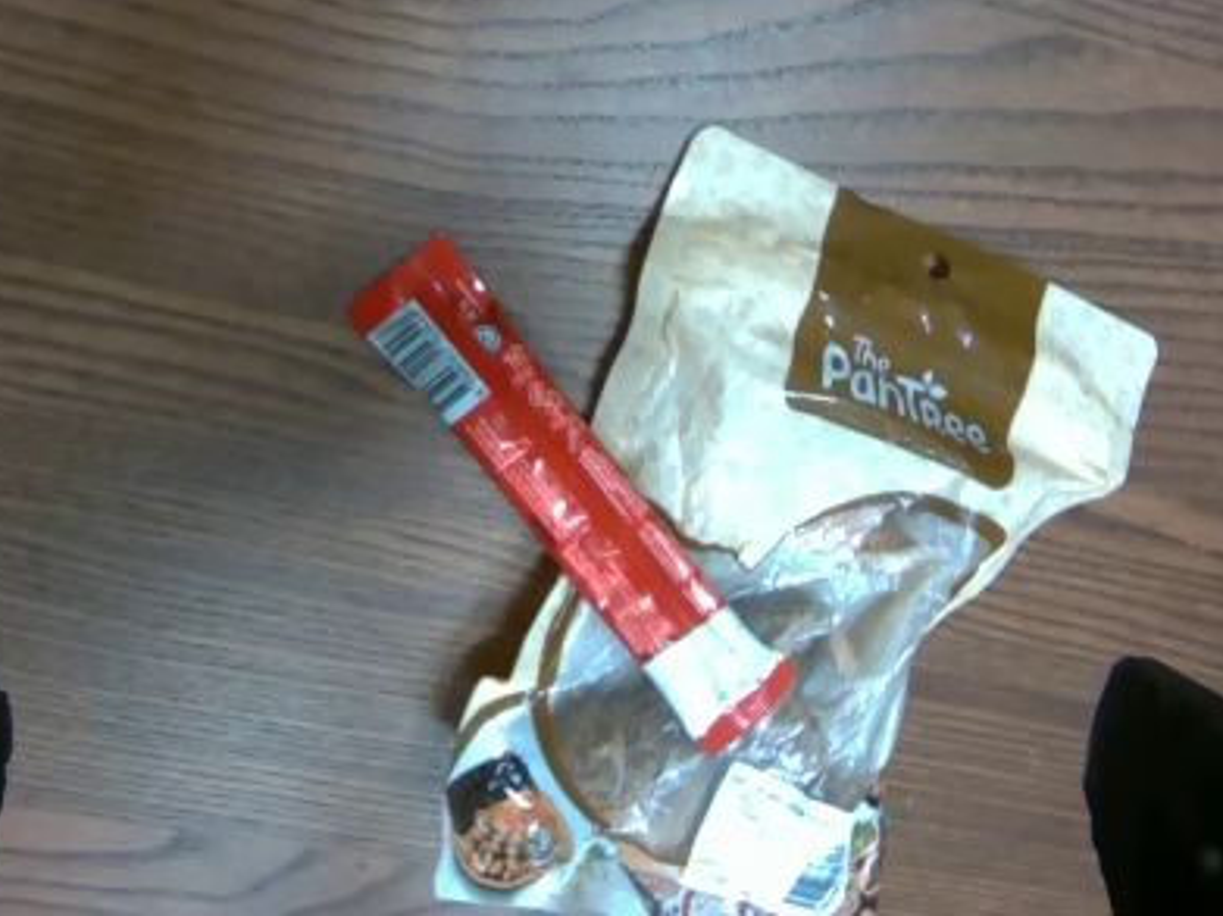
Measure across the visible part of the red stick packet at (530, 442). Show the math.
True size ≈ 15.9 cm
Edges: (391, 269), (756, 721)
Size in the image = sqrt((756 - 391)^2 + (721 - 269)^2) = 581 px
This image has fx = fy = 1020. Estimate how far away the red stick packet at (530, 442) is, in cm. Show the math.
Distance = focal length * true size / size in the image = 1020 * 15.9 / 581 = 27.9 cm
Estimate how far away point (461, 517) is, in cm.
29.1
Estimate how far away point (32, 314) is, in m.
0.265
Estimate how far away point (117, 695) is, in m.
0.293
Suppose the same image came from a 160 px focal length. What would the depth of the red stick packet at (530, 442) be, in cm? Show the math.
Distance = focal length * true size / size in the image = 160 * 15.9 / 581 = 4.4 cm
